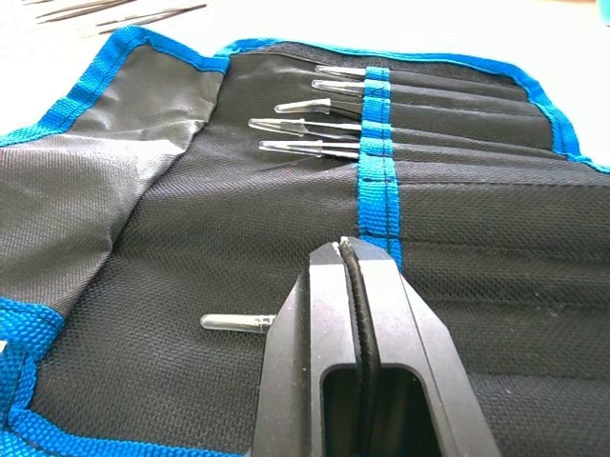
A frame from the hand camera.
1. Between the point at (108, 298) and the point at (339, 59), what's the distance? [mm] A rough figure will do.
Approx. 168 mm.
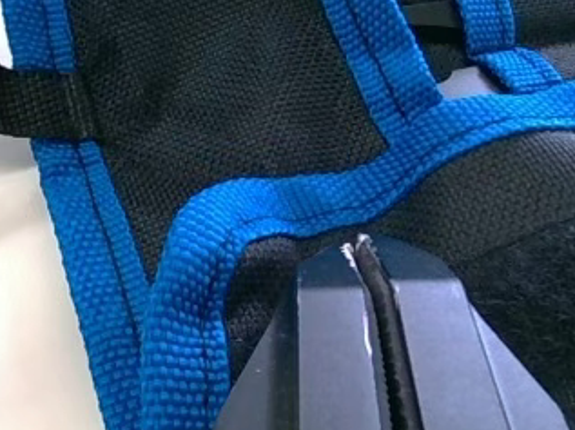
2. Between the point at (202, 155) and the point at (131, 352), what's the distance? [mm] A rough figure will do.
Approx. 35 mm.
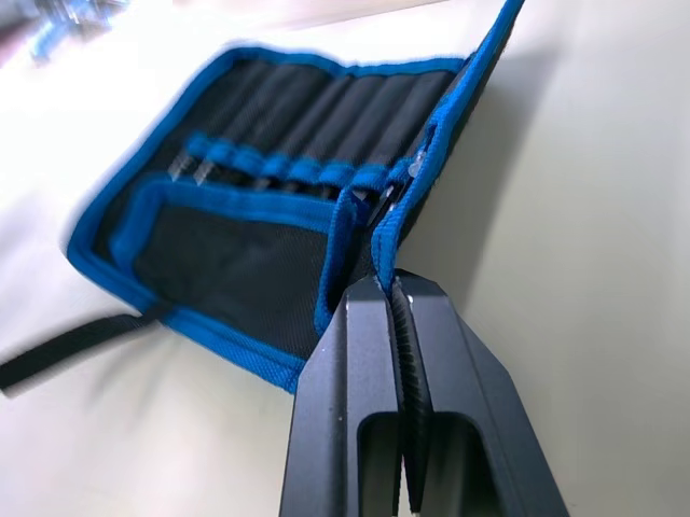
3. Between the point at (204, 154) and the point at (309, 367), what's the distance? [mm] A rough figure will do.
Approx. 177 mm.
